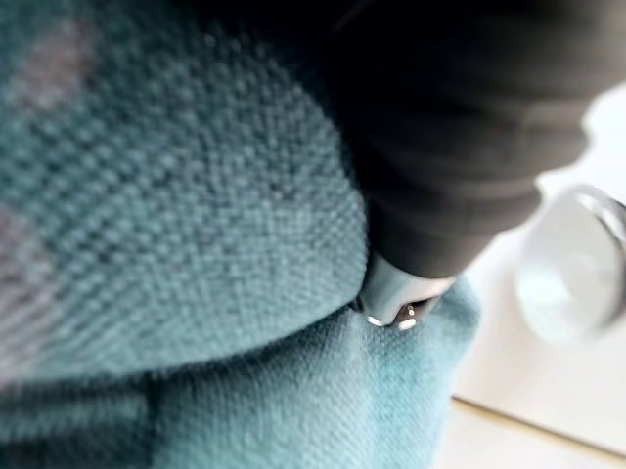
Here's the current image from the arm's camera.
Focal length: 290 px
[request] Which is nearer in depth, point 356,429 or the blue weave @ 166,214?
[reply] blue weave @ 166,214
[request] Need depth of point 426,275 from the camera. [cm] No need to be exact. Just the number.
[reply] 7
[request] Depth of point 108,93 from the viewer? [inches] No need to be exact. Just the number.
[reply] 2
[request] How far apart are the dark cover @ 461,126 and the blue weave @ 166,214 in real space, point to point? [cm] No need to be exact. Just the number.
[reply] 5
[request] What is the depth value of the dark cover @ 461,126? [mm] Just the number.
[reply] 53
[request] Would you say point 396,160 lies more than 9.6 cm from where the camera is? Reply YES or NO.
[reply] NO
